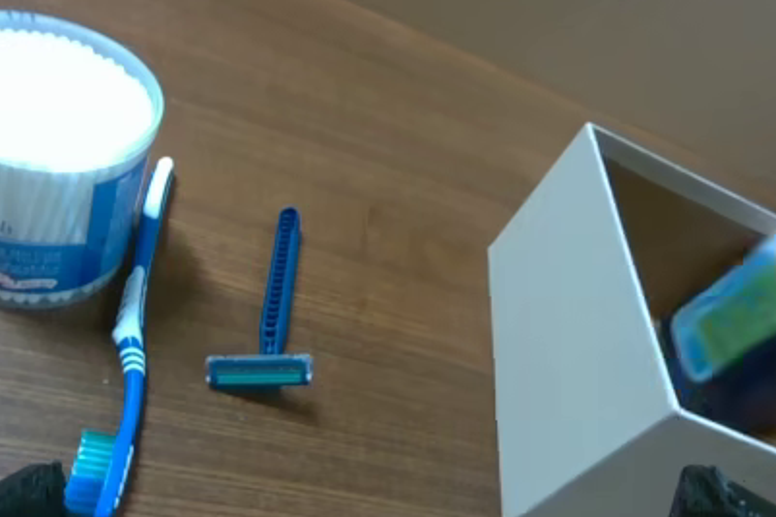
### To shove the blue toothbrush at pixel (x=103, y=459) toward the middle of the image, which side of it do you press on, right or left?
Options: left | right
left

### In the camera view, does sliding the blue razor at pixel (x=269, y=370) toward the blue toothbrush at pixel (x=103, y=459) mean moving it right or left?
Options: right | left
left

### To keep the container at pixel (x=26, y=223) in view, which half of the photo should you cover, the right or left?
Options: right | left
right

